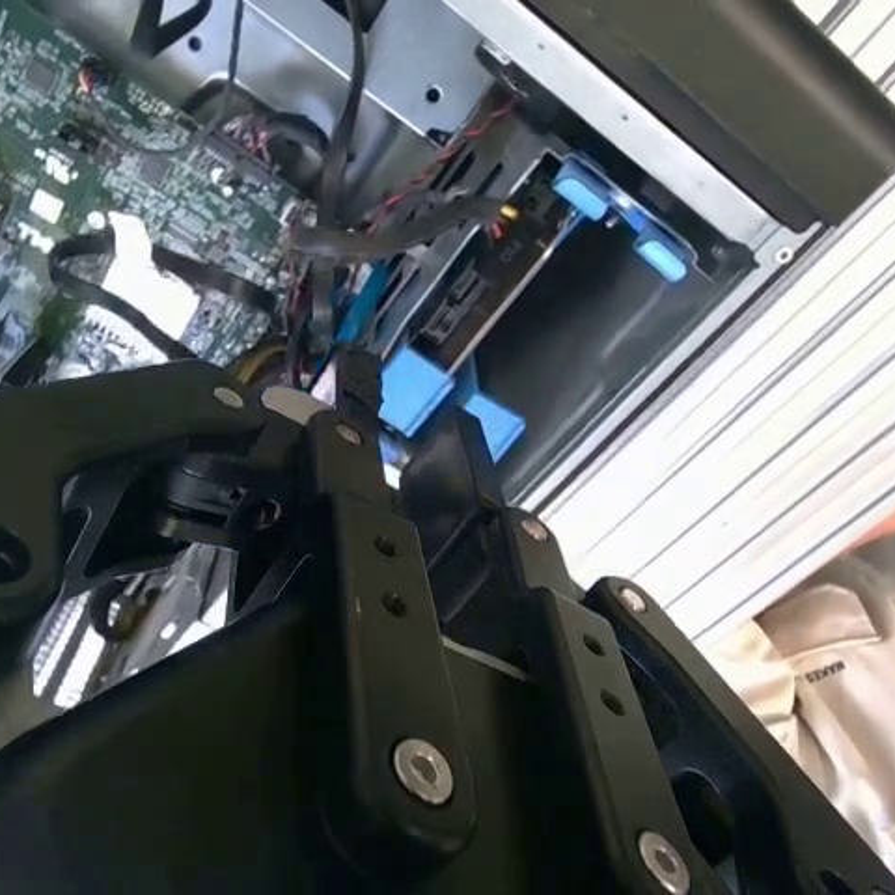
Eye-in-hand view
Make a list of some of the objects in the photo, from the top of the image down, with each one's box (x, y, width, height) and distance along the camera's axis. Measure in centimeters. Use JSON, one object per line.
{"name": "black cable", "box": [308, 0, 59, 349], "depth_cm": 26.3}
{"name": "black cable", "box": [257, 112, 73, 45], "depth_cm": 31.9}
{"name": "black cable", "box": [291, 196, 214, 67], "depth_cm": 17.8}

